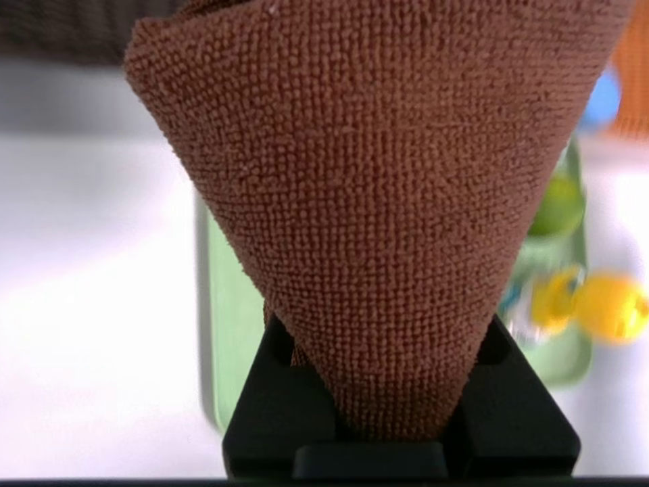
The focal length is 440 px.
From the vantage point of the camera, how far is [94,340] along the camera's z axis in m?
0.295

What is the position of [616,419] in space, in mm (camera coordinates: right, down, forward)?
(325, 196, 478)

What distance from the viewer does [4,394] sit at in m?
0.275

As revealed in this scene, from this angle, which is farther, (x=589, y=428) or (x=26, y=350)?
(x=589, y=428)

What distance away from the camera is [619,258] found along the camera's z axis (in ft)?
1.629

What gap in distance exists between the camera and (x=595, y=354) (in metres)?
0.471

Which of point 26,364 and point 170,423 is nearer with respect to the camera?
point 26,364

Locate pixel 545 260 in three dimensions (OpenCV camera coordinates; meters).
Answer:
(0.231, 0.017, 0.451)

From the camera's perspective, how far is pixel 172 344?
0.313 metres

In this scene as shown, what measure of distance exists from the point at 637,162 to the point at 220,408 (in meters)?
0.544

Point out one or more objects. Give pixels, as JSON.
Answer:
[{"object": "brown cloth", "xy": [374, 203]}]

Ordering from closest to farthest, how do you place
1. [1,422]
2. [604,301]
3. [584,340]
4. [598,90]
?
[598,90] → [1,422] → [604,301] → [584,340]

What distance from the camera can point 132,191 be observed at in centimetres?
31.0

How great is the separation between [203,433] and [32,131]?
0.239 metres

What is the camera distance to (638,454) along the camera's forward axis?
1.601ft

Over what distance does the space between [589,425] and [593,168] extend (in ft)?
0.927

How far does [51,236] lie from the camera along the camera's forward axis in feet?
0.949

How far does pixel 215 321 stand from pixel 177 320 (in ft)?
0.089
